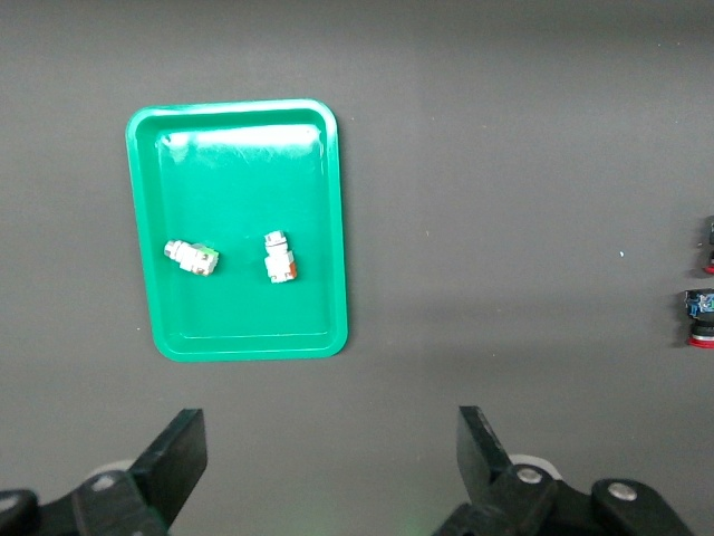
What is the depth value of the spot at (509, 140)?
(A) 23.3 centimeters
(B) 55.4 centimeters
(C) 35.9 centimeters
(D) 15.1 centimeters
B

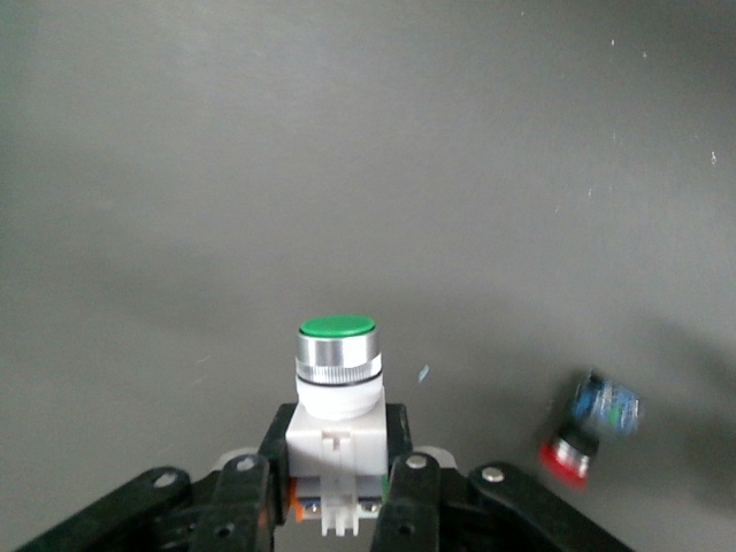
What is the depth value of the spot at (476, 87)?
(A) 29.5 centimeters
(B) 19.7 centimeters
A

